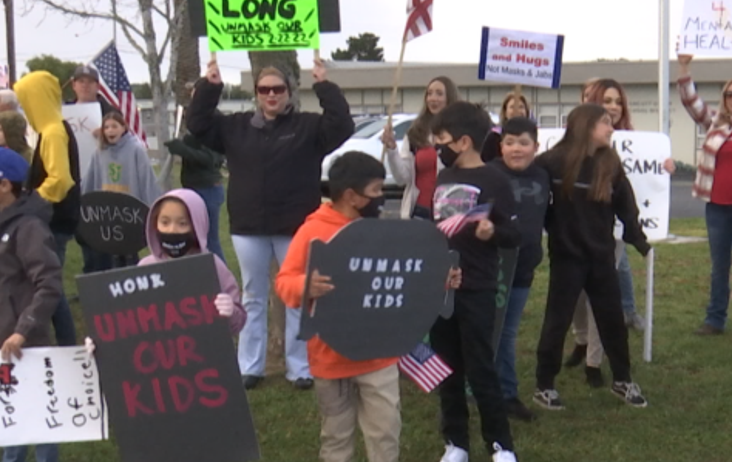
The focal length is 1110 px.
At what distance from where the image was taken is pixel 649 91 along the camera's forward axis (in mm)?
36007

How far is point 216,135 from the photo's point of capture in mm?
6694

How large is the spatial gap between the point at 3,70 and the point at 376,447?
626 inches

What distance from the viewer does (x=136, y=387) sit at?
15.9 ft

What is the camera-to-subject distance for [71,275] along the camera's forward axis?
11529mm

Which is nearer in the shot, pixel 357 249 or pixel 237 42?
pixel 357 249

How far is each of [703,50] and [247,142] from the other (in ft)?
10.4

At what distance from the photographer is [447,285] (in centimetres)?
488

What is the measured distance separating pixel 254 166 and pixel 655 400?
9.26 ft

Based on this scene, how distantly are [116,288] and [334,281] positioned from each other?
920 mm

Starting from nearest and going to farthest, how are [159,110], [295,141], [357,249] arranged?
[357,249], [295,141], [159,110]

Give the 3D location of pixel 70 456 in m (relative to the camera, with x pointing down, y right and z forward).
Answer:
(1.21, -1.58, 6.07)

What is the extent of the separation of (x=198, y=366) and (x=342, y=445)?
71cm

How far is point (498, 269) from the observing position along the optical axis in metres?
5.51

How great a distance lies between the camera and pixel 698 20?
7526 mm

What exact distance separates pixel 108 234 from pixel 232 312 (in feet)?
9.13

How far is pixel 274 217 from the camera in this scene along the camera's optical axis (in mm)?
6635

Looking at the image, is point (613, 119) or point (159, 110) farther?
point (159, 110)

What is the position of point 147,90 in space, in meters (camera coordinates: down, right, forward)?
(-8.25, -12.78, 65.89)

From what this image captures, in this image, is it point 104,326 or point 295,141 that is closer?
point 104,326

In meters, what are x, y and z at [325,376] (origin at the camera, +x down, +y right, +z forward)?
(0.63, -0.17, 4.82)

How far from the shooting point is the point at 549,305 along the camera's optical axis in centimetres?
648

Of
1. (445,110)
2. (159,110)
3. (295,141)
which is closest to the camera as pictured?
(445,110)
